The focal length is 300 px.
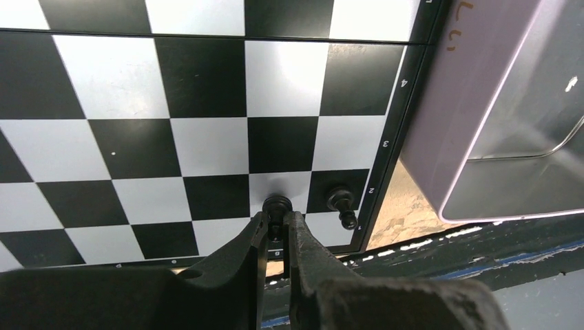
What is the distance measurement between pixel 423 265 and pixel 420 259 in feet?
0.04

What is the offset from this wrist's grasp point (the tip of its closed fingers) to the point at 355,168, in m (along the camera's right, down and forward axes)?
(0.038, -0.025, 0.007)

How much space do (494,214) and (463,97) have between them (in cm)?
7.0

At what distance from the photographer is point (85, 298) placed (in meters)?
0.03

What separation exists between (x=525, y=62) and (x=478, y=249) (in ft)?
0.54

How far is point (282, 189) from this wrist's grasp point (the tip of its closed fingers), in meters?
0.02

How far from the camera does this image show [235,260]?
0.272 feet

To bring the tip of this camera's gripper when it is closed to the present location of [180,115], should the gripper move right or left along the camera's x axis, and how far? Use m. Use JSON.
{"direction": "left", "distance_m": 0.040}

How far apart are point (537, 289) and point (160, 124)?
39.0 centimetres

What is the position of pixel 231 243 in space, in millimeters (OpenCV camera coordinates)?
(-22, 25, 98)

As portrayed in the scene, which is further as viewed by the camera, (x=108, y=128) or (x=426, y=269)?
(x=426, y=269)

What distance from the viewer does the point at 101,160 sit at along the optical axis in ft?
0.42

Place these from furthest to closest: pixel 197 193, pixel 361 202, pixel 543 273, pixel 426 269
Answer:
pixel 543 273 → pixel 426 269 → pixel 361 202 → pixel 197 193

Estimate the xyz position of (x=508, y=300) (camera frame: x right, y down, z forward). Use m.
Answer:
(0.229, 0.143, 0.316)

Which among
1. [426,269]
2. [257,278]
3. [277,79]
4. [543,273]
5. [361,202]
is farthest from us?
[543,273]

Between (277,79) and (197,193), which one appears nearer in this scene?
(277,79)

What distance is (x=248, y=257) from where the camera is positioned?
0.09m

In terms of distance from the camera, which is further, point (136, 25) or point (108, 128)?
point (108, 128)

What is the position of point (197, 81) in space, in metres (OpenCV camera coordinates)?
(-0.038, -0.033, 0.114)

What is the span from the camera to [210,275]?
0.225 feet

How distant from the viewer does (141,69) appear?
108mm

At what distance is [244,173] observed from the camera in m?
0.15

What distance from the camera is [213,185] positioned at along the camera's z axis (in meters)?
0.15

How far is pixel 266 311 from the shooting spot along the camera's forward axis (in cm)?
26.3

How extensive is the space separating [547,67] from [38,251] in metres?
0.28

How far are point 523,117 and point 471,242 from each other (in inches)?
4.64

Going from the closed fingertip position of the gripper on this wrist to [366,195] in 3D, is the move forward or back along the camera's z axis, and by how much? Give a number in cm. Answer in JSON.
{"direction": "forward", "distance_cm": 2.1}
